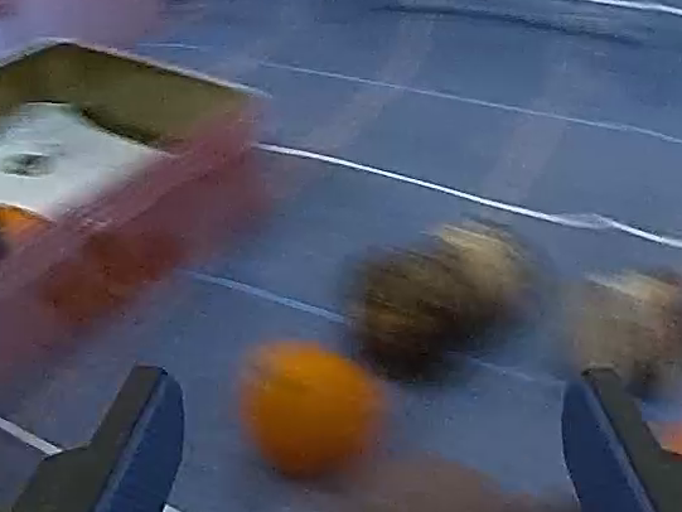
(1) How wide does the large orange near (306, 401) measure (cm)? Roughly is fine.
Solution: Around 4 centimetres.
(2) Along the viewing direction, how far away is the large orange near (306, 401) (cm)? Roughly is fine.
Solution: Around 19 centimetres.
